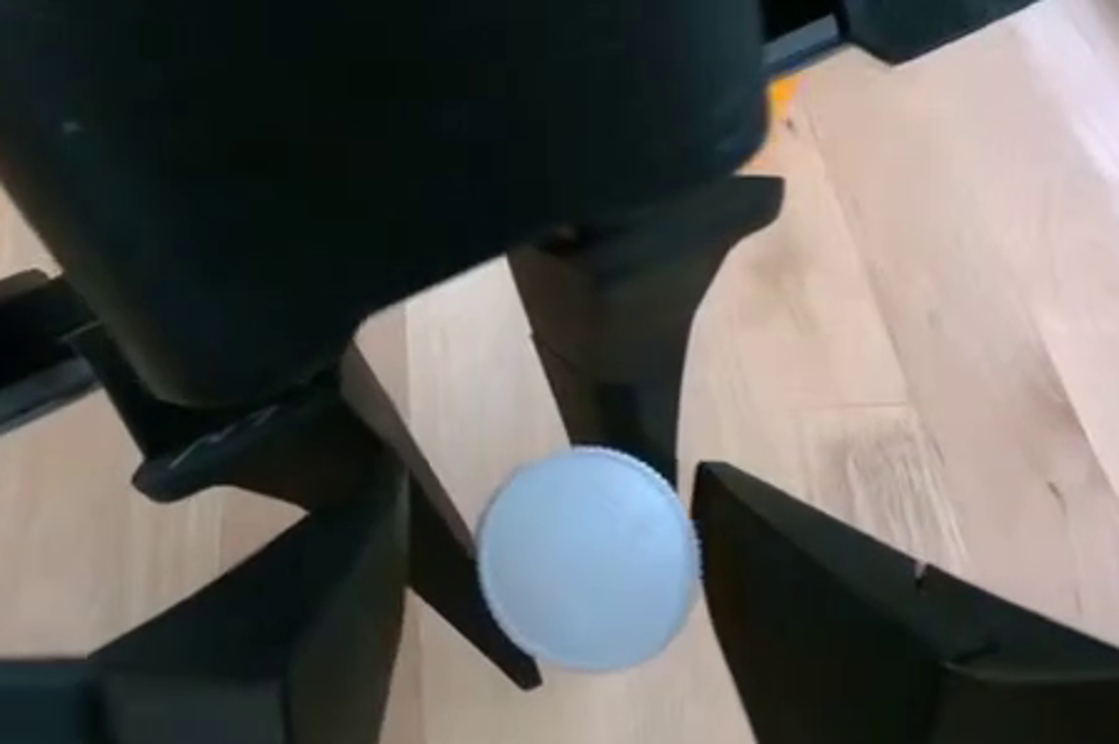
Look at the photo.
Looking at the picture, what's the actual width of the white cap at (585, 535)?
1.0 in wide.

